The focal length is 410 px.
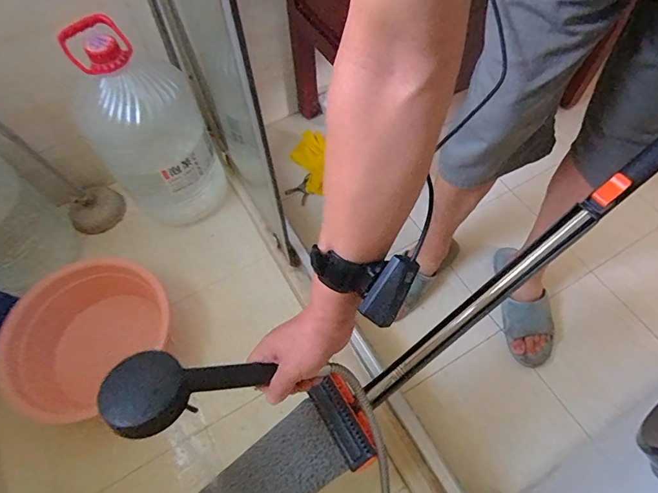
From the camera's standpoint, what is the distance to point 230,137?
1.070m

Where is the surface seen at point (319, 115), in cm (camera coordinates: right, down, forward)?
(-2.8, -41.8, 131.5)

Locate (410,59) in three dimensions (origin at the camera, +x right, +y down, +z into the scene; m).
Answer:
(0.058, -0.132, 0.289)

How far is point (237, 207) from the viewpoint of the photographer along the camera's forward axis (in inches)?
45.27

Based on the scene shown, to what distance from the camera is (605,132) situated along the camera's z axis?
0.659 metres

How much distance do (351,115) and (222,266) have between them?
0.803 meters

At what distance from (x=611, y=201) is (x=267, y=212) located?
727 millimetres

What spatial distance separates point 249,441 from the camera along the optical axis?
84.3cm

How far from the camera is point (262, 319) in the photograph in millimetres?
985

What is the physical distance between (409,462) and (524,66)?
696 millimetres

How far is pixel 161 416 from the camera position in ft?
1.373

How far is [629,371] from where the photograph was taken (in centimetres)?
90.7

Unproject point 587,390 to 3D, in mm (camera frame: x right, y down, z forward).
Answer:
(573, 319, 893)

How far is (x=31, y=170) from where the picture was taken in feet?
3.183

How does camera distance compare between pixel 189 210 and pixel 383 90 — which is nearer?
pixel 383 90

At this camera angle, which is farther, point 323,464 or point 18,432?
point 18,432

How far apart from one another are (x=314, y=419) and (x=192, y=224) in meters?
0.672

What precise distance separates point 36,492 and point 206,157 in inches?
30.42

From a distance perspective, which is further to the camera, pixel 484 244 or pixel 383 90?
pixel 484 244

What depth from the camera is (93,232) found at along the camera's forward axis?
3.643 ft

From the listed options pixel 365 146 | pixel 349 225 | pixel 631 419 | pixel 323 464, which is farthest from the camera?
pixel 631 419

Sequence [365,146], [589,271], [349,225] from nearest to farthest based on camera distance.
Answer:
[365,146] → [349,225] → [589,271]

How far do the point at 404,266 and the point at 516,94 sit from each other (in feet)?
1.032
